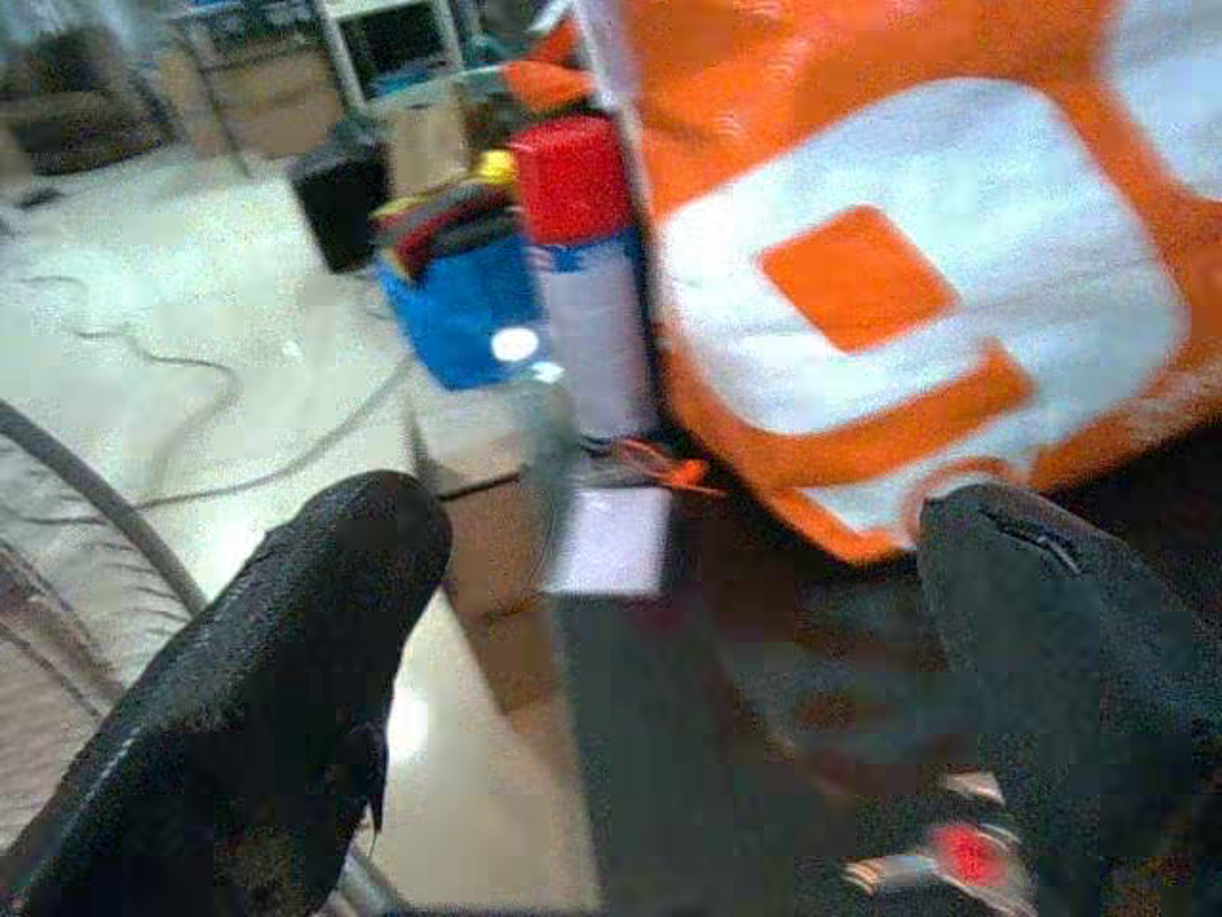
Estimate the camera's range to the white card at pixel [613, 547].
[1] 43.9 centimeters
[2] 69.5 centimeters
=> 1
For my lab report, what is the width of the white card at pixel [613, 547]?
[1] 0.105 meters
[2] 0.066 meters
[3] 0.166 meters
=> 2
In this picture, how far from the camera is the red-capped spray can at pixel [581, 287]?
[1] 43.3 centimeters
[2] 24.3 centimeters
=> 1
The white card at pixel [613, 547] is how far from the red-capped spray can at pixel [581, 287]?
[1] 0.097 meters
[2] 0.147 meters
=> 2
